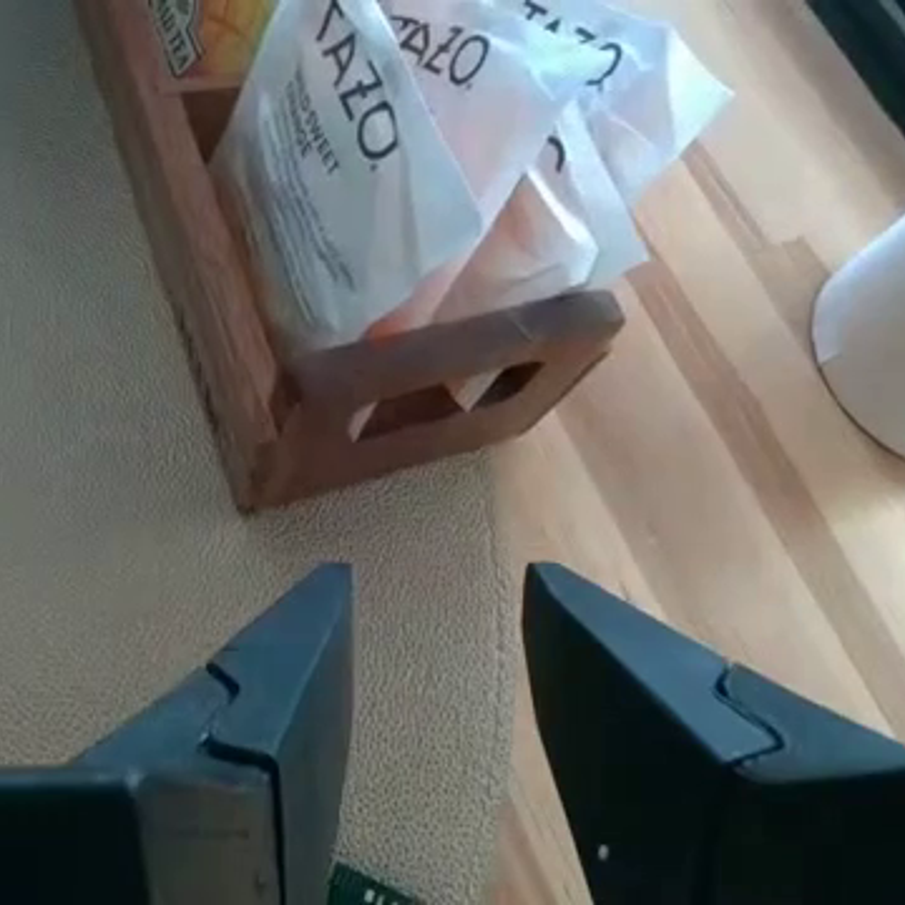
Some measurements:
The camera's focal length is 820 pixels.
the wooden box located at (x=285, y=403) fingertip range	5.5 centimeters.
